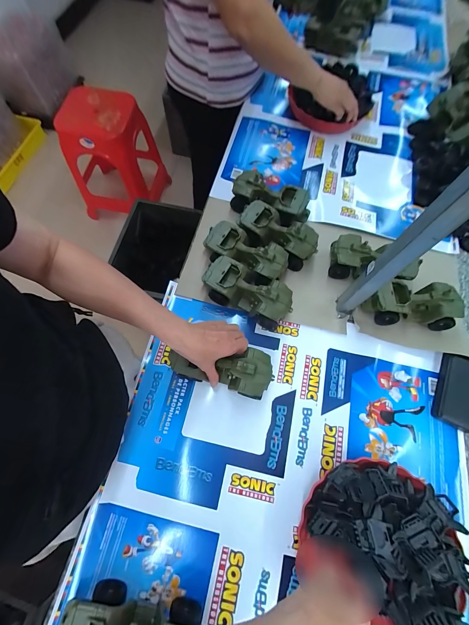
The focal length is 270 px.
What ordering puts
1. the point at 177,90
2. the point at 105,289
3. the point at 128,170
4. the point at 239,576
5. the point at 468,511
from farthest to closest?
the point at 128,170 > the point at 177,90 > the point at 468,511 > the point at 239,576 > the point at 105,289

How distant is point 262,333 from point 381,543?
14.59 inches

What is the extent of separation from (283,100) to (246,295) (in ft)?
2.40

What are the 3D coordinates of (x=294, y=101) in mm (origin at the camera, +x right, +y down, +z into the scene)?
(162, -568, 720)

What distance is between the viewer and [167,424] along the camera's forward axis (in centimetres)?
48.9

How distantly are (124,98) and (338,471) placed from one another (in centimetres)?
145.1

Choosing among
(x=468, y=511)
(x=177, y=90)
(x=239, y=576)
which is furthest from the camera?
(x=177, y=90)

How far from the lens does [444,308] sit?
51.9 cm

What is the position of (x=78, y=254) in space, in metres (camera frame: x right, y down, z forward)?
(-0.200, -0.074, 0.342)

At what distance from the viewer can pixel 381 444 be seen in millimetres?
488

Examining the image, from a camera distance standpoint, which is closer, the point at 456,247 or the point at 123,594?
the point at 123,594

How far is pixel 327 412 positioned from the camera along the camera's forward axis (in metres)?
0.50

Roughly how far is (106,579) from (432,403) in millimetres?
627

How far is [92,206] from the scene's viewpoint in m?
1.40

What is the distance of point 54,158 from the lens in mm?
1703

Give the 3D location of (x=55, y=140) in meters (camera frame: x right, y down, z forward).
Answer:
(-1.084, -1.043, 1.618)

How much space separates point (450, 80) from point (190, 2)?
82.4 centimetres

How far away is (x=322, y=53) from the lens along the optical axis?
0.95m

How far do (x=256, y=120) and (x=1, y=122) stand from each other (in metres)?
1.62

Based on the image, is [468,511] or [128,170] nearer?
[468,511]

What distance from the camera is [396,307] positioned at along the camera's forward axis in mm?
517

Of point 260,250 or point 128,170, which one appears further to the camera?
point 128,170

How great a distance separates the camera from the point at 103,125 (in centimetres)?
105.5
